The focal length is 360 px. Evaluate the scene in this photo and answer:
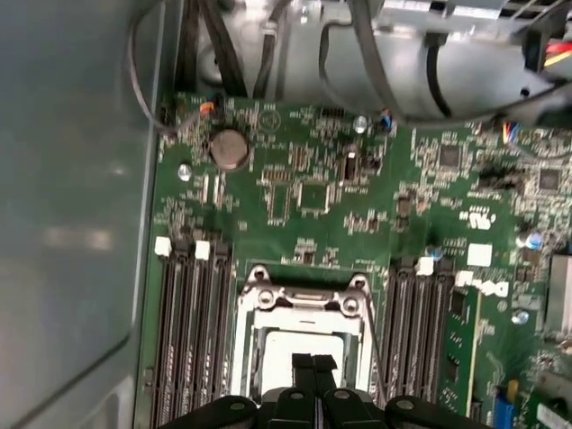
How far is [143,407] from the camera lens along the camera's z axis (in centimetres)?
19.6

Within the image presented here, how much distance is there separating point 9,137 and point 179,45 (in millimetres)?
140

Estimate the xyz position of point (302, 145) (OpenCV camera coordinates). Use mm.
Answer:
(9, -38, 199)

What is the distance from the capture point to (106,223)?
154mm

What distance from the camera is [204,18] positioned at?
0.678ft

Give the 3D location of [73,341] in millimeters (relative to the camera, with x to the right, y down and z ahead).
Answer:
(-82, 49, 135)

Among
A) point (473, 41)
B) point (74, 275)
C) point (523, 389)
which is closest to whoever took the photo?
point (74, 275)

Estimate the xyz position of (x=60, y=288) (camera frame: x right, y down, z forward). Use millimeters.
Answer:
(-80, 26, 125)

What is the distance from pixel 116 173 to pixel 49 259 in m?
0.05

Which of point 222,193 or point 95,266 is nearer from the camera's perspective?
point 95,266

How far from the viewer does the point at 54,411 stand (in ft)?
0.41

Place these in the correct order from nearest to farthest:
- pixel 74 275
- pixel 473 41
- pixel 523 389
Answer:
pixel 74 275 < pixel 523 389 < pixel 473 41

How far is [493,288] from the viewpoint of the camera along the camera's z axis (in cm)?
19.9

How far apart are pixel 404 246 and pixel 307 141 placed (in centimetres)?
8.0

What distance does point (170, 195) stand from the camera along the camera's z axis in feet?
0.65

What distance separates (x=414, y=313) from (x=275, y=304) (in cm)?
7.7

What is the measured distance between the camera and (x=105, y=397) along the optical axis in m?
0.17

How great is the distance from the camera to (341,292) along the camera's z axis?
0.19 metres

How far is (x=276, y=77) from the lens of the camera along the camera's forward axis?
8.42 inches

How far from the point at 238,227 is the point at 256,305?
4.4 centimetres

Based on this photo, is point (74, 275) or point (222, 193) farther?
point (222, 193)

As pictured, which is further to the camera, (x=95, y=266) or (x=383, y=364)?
(x=383, y=364)

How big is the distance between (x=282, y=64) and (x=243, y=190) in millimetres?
81
